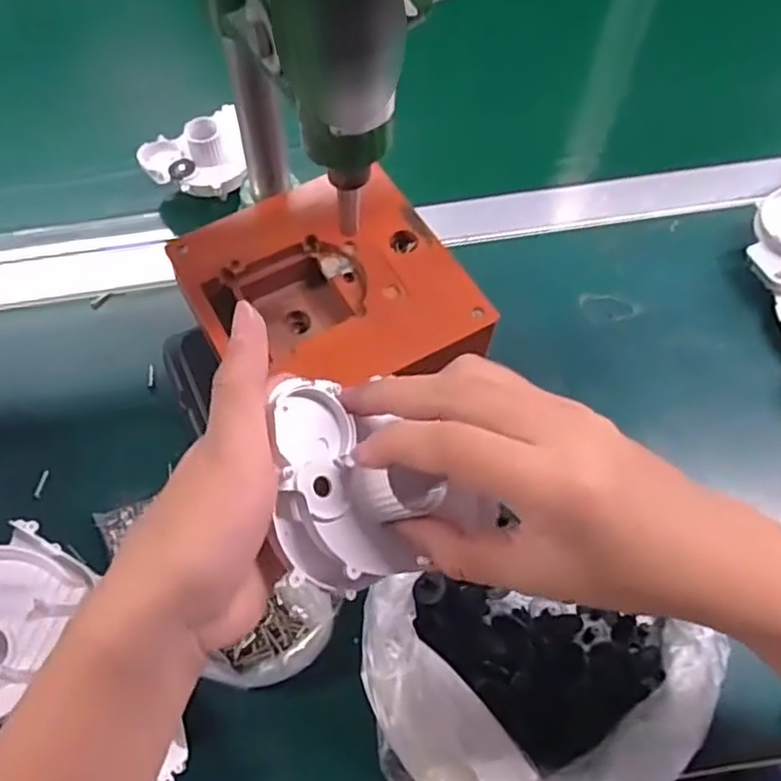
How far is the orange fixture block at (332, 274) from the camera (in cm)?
41.6
